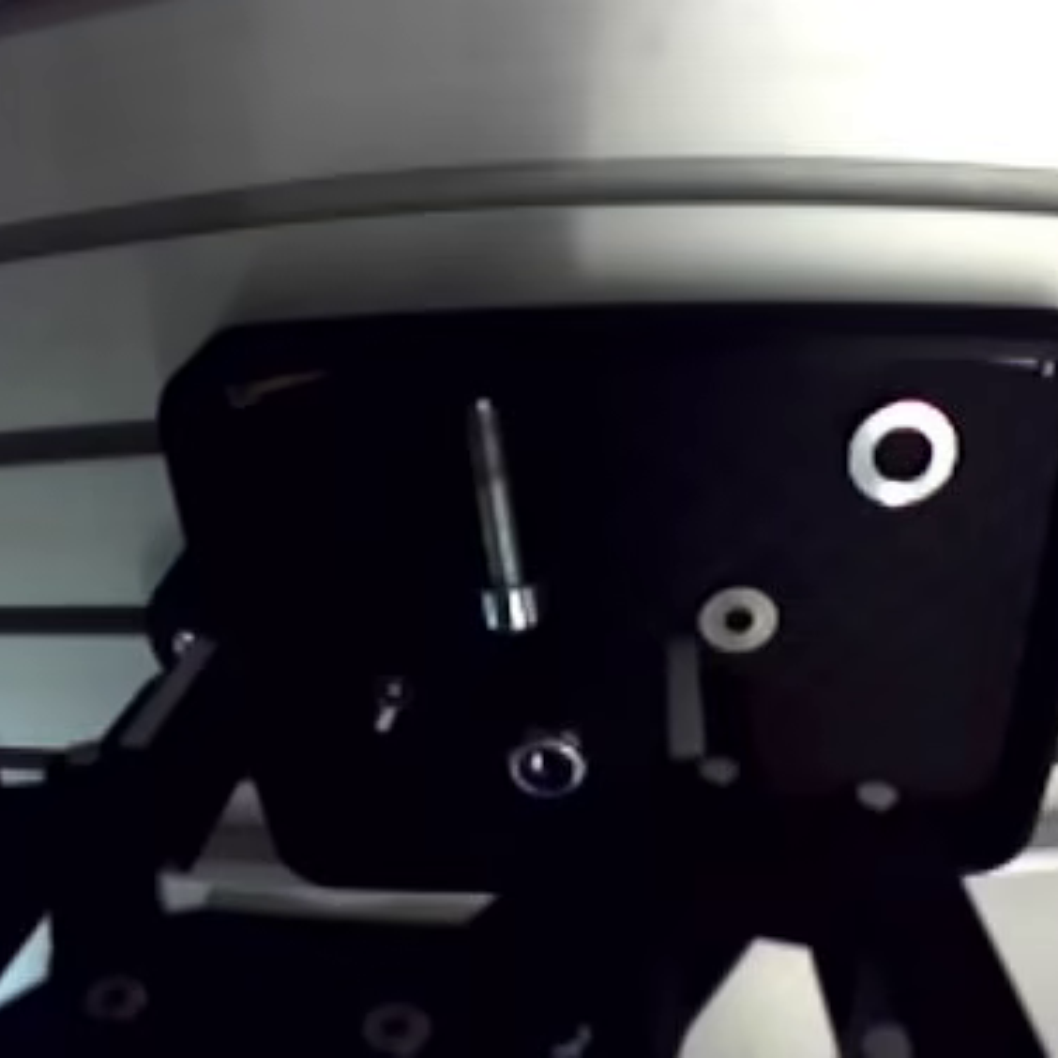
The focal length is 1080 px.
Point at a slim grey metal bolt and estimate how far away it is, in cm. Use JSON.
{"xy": [507, 600], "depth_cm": 22.8}
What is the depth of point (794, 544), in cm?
23.5
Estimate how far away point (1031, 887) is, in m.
0.288
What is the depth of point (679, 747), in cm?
13.7
